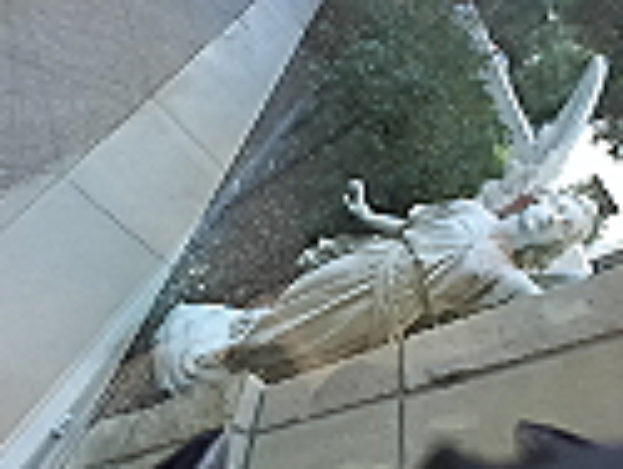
Query: In this picture, how far from the camera is the point at (421, 246)? (Unit: cm)
Result: 101.1 cm
Query: Along the viewing direction, how far away is the white winged statue near (376, 281)? (Unit: cm)
Result: 101.1 cm
Query: Could you figure out which of the point at (67, 411) and the point at (256, 331) is farther away?
Result: the point at (67, 411)
Query: Roughly how far is the point at (421, 246) from the white winged statue near (376, 281) in the actual scene? (Unit: cm)
Result: 12.8 cm
Query: Measure how far the point at (67, 411) and the point at (446, 261) are from each other. (Unit: cm)
Result: 120.4 cm
